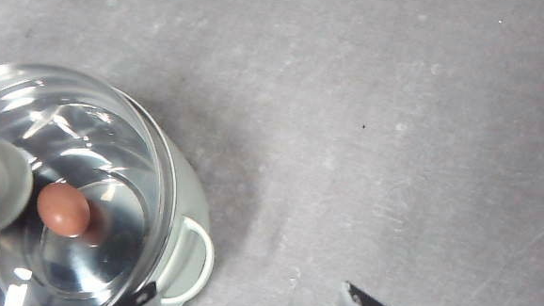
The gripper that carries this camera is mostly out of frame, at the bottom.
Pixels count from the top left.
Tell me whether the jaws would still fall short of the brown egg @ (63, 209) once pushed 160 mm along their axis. Yes.
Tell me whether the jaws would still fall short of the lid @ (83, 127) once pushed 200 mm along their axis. Yes.
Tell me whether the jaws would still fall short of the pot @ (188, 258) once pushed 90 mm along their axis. Yes.
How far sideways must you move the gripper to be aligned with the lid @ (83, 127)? 15.0 cm to the left or so.
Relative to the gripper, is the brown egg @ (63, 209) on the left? Yes.
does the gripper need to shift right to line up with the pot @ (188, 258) No.
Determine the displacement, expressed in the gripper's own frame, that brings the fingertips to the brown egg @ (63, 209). Shift 16.8 cm to the left, 6.6 cm down and 24.4 cm forward.
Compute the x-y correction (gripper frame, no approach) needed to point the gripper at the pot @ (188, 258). The alignment correction needed for the pot @ (188, 258) in the tool frame is 5.0 cm to the left and 8.9 cm down.
